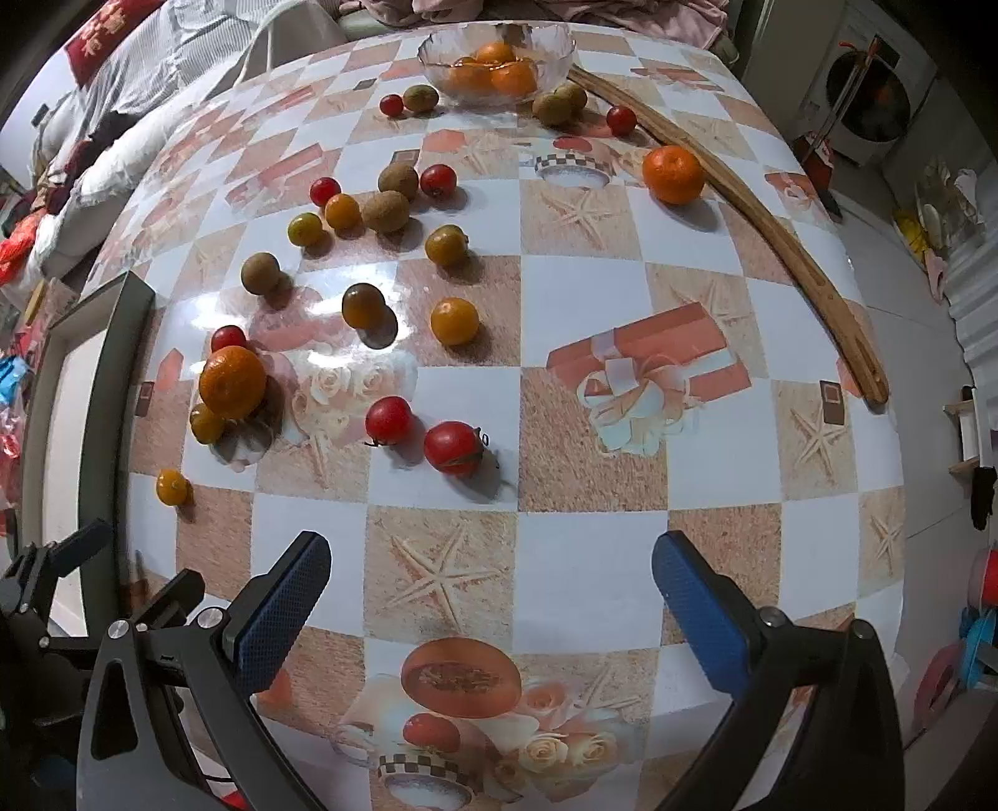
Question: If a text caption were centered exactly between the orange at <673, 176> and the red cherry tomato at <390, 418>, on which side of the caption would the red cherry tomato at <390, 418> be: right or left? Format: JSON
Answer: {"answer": "left"}

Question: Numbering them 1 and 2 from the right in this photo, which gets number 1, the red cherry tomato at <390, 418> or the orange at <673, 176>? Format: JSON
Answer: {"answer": "the orange"}

